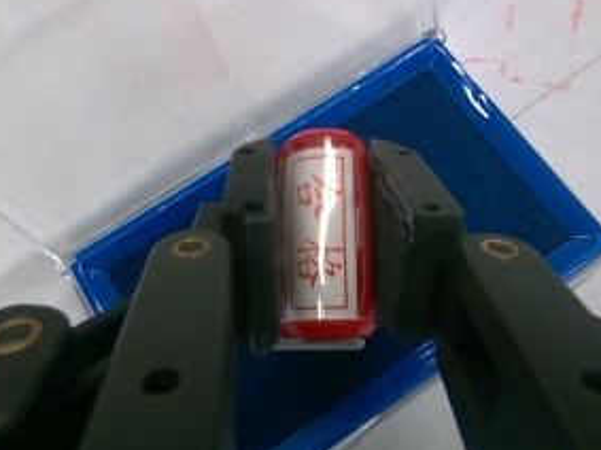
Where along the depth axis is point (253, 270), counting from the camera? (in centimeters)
8.5cm
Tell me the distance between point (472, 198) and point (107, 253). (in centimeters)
10.6cm
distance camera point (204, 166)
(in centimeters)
15.4cm
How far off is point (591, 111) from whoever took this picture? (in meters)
0.156m
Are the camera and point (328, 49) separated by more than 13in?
no
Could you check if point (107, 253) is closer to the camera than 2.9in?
no
